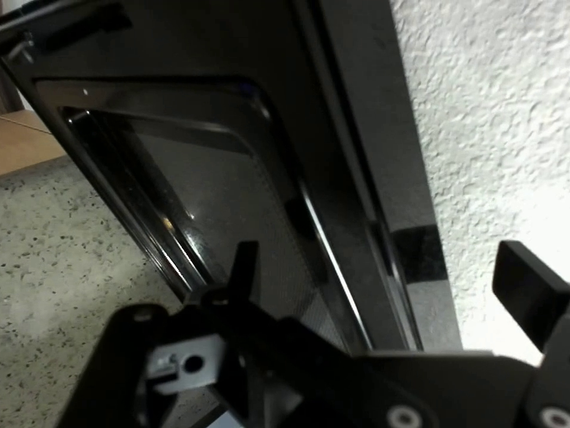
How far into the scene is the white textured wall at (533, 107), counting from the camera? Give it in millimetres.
Around 197 mm.
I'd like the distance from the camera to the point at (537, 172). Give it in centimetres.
Around 20.7 cm.
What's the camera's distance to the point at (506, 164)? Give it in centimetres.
Around 21.6 cm.
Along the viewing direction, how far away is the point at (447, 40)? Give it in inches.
Around 8.4 in.
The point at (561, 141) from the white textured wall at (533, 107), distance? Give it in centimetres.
Around 2.0 cm.
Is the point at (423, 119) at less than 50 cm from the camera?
Yes.
